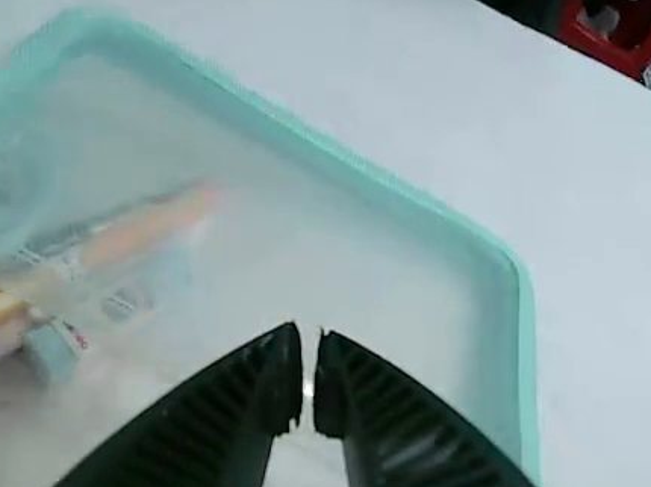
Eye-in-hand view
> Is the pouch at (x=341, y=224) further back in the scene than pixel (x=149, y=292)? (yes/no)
yes
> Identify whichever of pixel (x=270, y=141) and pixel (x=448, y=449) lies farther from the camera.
pixel (x=270, y=141)
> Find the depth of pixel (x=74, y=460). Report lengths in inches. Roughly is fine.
8
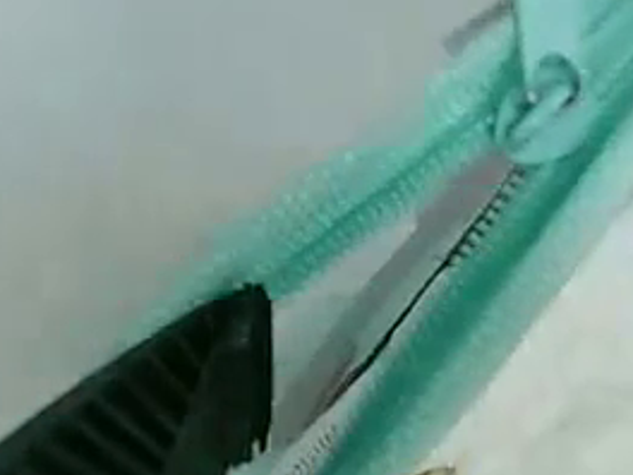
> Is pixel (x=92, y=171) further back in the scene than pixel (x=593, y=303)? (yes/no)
yes
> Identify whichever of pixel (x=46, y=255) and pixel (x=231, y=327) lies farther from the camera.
pixel (x=46, y=255)
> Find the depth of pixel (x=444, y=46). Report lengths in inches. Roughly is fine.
13
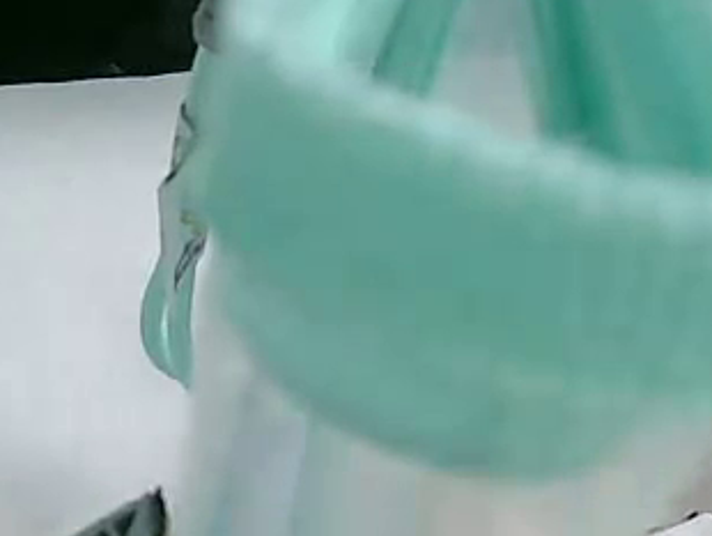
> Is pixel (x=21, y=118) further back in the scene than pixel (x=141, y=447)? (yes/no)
yes
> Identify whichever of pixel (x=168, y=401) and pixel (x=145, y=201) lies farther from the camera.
pixel (x=145, y=201)
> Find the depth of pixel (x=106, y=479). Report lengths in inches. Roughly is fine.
11
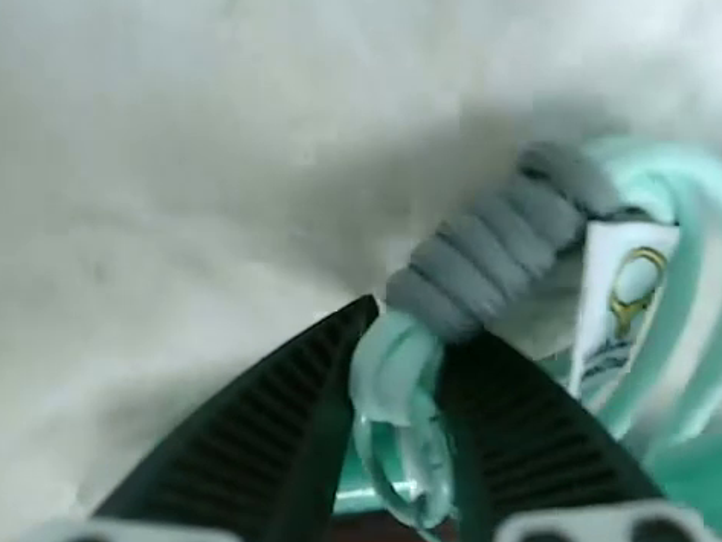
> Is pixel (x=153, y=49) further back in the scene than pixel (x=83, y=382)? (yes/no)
no
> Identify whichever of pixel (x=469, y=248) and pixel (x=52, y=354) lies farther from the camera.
pixel (x=52, y=354)
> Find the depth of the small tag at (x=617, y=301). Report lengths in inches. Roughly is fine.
4
